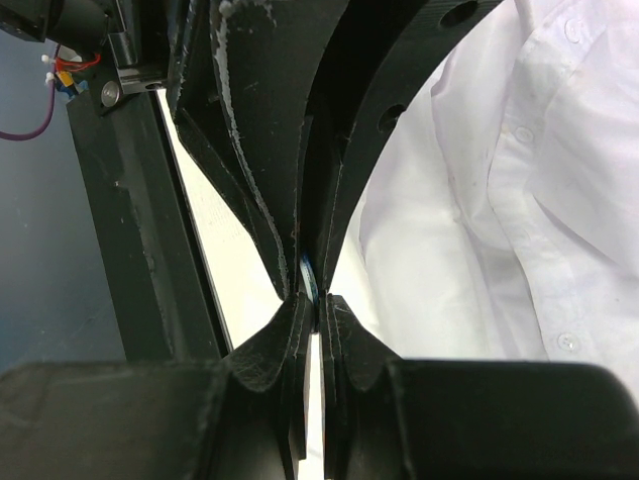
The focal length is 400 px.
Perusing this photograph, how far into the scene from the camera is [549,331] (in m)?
0.275

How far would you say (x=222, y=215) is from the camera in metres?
0.401

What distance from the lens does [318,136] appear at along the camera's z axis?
0.387ft

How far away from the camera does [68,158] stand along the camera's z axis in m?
0.504

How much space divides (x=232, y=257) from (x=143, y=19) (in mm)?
298

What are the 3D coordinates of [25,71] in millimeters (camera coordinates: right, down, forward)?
(-410, -235, 545)

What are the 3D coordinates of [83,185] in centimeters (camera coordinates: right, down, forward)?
(-29.5, -6.8, 49.0)

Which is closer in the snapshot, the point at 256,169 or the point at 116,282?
the point at 256,169

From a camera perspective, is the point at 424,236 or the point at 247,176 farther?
the point at 424,236

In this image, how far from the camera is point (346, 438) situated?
0.210ft

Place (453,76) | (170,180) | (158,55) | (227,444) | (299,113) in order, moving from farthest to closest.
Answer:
(170,180), (453,76), (158,55), (299,113), (227,444)

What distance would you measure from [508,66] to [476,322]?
16.5 centimetres

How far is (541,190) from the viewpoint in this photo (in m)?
0.270

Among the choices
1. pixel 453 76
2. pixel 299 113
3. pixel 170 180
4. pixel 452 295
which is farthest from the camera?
pixel 170 180

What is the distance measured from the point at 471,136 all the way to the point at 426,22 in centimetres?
17.0

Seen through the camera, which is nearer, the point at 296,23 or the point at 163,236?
the point at 296,23

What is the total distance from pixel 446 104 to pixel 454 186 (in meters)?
0.058

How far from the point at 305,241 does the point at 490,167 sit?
0.178 metres

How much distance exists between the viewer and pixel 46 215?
1.710ft

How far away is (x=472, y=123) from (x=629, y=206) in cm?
9.1

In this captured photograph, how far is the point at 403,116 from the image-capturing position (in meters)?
0.253

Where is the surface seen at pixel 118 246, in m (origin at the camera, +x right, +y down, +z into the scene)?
(-0.236, 0.007, 0.462)

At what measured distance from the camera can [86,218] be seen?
0.488 meters
